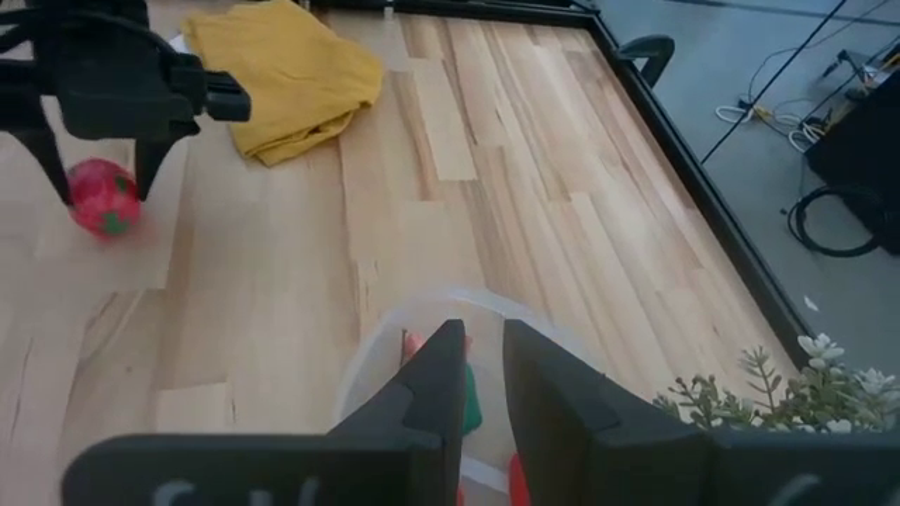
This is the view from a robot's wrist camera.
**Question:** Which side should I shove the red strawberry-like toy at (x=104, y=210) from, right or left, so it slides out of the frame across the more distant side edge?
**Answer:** left

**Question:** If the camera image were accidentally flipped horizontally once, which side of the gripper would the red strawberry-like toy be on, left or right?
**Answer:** right

